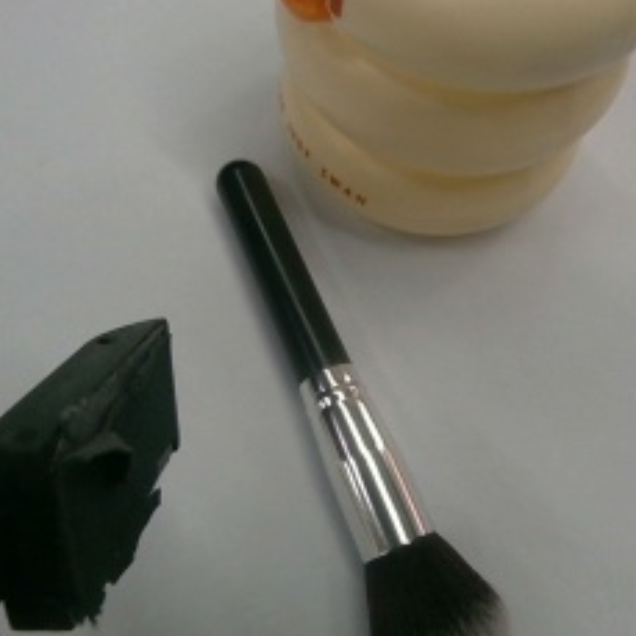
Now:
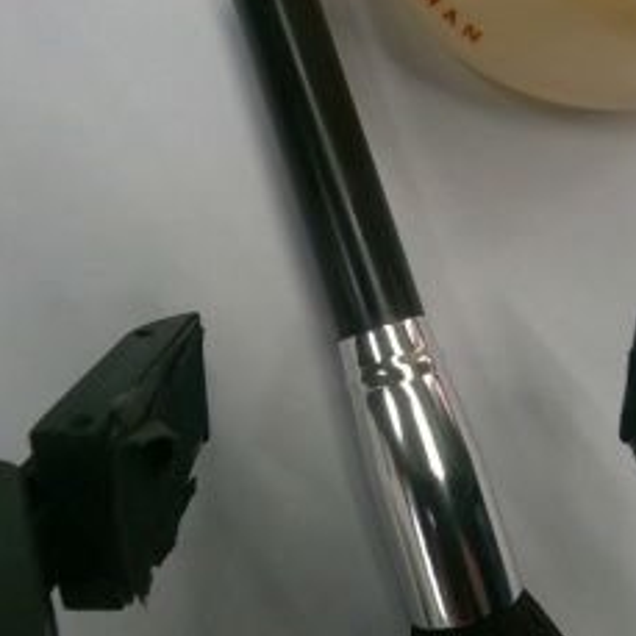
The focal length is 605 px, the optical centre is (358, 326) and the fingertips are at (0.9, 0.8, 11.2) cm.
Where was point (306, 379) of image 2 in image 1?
[278, 423]
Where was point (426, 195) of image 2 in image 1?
[347, 294]
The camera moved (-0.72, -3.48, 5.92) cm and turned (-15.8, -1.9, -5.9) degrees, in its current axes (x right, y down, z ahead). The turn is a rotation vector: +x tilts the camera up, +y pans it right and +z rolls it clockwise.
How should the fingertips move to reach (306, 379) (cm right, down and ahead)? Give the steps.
Same point in image 1: (278, 423)
Lens distortion: small
Without the rotation = (278, 423) rotated by (15.8, 1.9, 5.9) degrees = (298, 248)
Parallax in y = 248 - 379 = -131 px
Pixels from centre = 248 - 326 = -78 px
Depth = (focal length * move down - pixels from centre * move ahead) / parallax = (605 * (-3.48) - (-78) * 5.92) / (-131) = (-2105.4 - (-461.76)) / (-131) = -1643.64 / (-131) = 12.5 cm
Right of the camera = (x - centre x) * depth / focal length = (306 - 358) * 12.5 / 605 = -1.1 cm
Down from the camera = (y - centre y) * depth / focal length = (379 - 326) * 12.5 / 605 = 1.1 cm
From the fingertips = (right, down, depth) - fingertips = (-1.1, 1.1, 12.5) - (0.9, 0.8, 11.2) = (-2.0, 0.3, 1.3) cm
Is that point where the fingertips would close? maybe
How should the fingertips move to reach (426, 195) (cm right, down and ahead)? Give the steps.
Same point in image 1: (347, 294)
Lens distortion: small
Without the rotation = (347, 294) rotated by (15.8, 1.9, 5.9) degrees = (380, 120)
Parallax in y = 120 - 195 = -75 px
Pixels from centre = 120 - 326 = -206 px
Depth = (focal length * move down - pixels from centre * move ahead) / parallax = (605 * (-3.48) - (-206) * 5.92) / (-75) = (-2105.4 - (-1219.52)) / (-75) = -885.88 / (-75) = 11.8 cm
Right of the camera = (x - centre x) * depth / focal length = (426 - 358) * 11.8 / 605 = 1.3 cm
Down from the camera = (y - centre y) * depth / focal length = (195 - 326) * 11.8 / 605 = -2.6 cm
From the fingertips = (right, down, depth) - fingertips = (1.3, -2.6, 11.8) - (0.9, 0.8, 11.2) = (0.4, -3.4, 0.6) cm
Is that point where the fingertips would close? no
